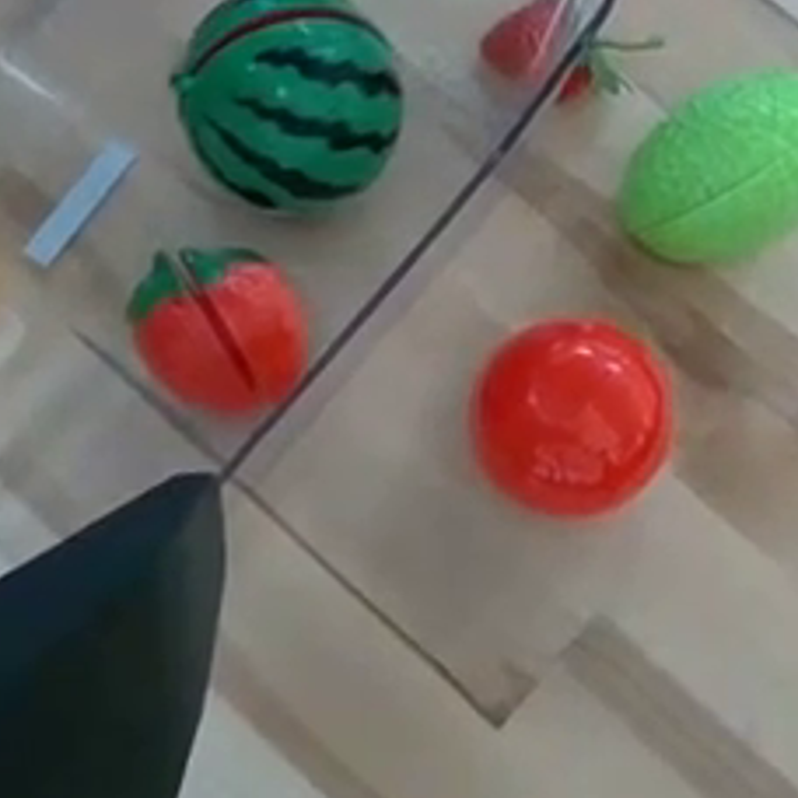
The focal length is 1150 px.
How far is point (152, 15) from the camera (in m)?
0.359
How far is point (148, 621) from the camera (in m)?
0.084
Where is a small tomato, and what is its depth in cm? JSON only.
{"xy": [218, 330], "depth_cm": 29.7}
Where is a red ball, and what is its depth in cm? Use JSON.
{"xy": [575, 414], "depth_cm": 29.6}
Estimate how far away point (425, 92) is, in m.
0.359
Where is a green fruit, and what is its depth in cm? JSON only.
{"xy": [733, 166], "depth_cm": 31.2}
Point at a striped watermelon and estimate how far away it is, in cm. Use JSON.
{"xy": [288, 92], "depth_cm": 29.9}
